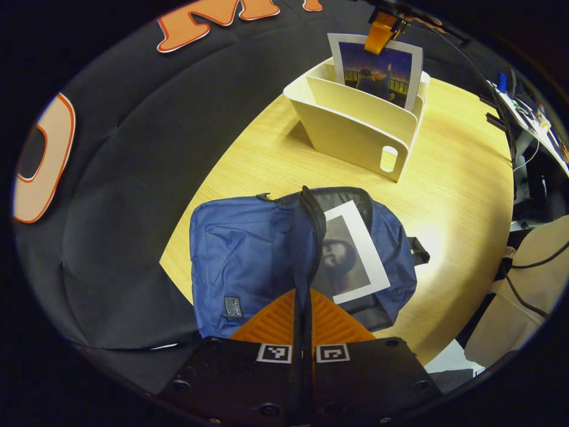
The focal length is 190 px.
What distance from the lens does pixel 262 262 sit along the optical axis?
0.311 m

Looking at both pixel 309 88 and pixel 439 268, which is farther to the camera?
pixel 309 88

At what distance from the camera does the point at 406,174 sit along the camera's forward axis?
1.075 feet

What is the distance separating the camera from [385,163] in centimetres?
34.4

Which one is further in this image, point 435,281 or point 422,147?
point 422,147

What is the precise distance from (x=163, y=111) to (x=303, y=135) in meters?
0.348

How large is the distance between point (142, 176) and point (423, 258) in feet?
1.930

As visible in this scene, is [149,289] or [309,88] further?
[149,289]

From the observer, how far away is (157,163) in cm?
33.8

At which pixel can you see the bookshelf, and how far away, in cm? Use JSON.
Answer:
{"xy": [357, 130], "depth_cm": 25.8}

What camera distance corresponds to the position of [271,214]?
337 mm

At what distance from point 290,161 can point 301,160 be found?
0.087 feet

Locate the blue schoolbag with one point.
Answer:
[240,255]

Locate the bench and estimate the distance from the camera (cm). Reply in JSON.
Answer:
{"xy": [450, 196], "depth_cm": 27.7}

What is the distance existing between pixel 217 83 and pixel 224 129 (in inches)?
6.22

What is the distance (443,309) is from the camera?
21.6cm

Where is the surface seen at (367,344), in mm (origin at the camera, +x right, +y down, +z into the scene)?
(36, 68, 60)

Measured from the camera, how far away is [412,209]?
304 millimetres

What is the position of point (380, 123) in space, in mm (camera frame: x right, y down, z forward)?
(190, -207, 305)

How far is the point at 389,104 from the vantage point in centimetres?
24.2
